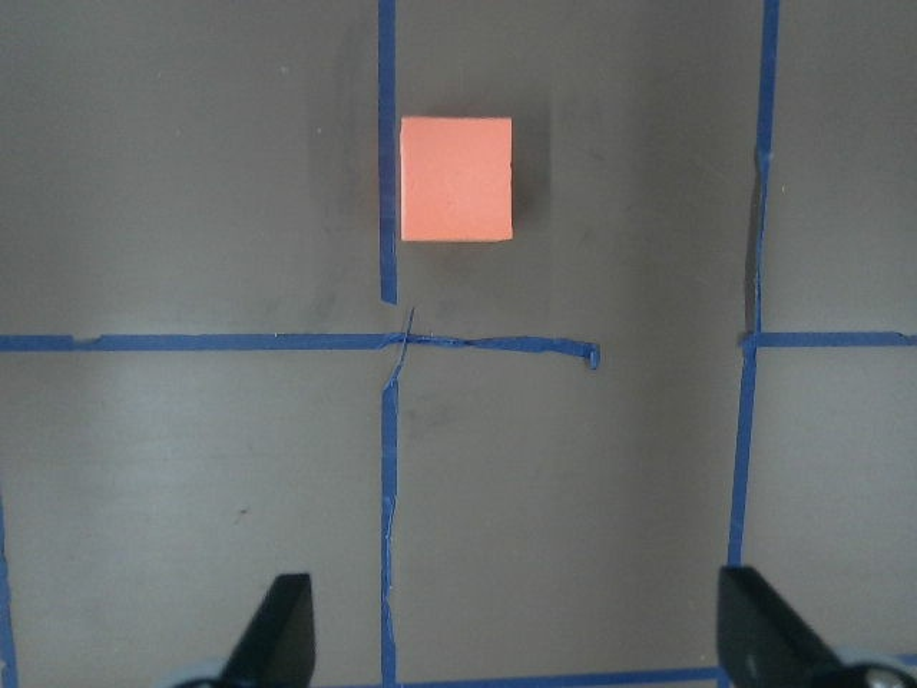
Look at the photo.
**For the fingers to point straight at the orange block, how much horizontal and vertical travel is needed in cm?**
1.6 centimetres to the left; 13.5 centimetres up

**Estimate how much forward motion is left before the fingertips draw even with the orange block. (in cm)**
approx. 19.5 centimetres

